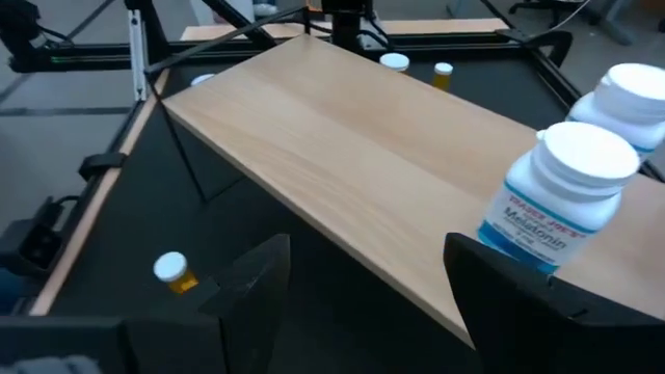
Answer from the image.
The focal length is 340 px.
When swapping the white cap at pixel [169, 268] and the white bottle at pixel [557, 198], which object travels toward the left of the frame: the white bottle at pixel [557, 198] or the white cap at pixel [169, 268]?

the white bottle

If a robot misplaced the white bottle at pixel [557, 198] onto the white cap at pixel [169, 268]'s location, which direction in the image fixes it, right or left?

right

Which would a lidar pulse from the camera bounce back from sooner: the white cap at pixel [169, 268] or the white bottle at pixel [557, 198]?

the white bottle

